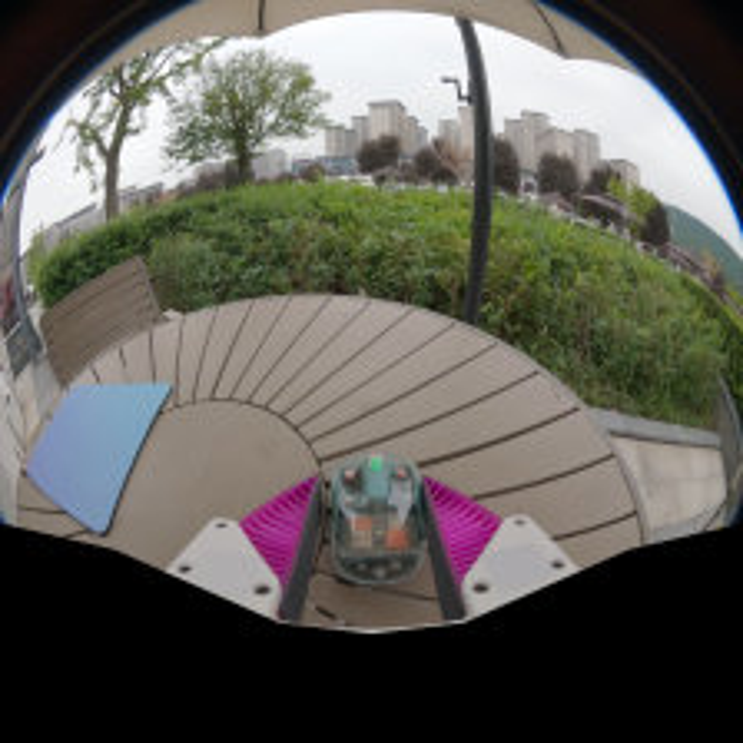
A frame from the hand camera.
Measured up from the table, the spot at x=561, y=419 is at 0 millimetres.
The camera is 191 millimetres above the table.
